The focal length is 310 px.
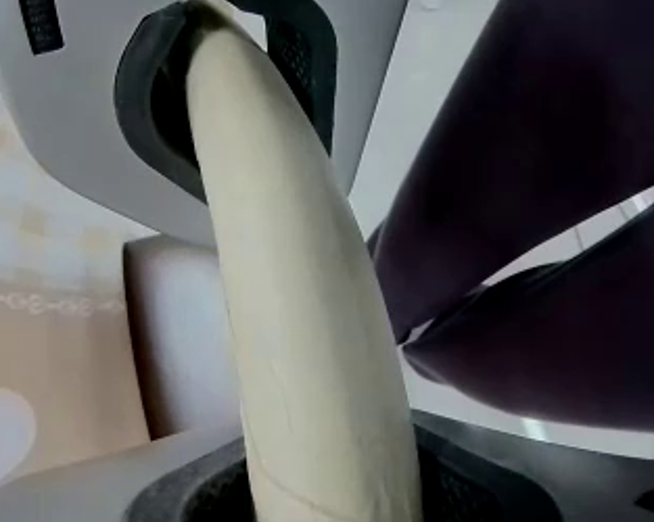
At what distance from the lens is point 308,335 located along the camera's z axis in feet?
0.196

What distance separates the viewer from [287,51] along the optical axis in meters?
0.077

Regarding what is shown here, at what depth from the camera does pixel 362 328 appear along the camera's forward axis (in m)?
0.063

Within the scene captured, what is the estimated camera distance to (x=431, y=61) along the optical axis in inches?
39.05

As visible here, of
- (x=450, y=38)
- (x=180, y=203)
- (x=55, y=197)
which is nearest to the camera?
(x=180, y=203)

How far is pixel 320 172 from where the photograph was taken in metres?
0.073

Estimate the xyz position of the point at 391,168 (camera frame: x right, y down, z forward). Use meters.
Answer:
(0.191, -0.275, 0.897)

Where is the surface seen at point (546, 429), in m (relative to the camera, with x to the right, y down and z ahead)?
(0.545, 0.421, 0.640)

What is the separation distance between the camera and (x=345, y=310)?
0.062m

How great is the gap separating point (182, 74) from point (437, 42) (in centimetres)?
129.2

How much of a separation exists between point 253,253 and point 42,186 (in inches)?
19.27

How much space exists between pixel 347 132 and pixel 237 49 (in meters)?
0.043

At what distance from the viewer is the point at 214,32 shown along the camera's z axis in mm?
76

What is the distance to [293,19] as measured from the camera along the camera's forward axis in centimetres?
6.4

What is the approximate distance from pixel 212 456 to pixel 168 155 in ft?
0.269

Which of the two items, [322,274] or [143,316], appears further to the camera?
[143,316]

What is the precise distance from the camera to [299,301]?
0.202 feet

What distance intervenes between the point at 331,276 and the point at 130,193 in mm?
63

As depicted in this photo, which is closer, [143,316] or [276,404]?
[276,404]

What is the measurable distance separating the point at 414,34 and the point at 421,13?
0.141 meters

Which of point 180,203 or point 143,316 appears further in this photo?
point 143,316

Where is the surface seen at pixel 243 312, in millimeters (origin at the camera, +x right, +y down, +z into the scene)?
(-18, 11, 65)

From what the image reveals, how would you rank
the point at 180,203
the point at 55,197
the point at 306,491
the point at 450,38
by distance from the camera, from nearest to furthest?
1. the point at 306,491
2. the point at 180,203
3. the point at 55,197
4. the point at 450,38
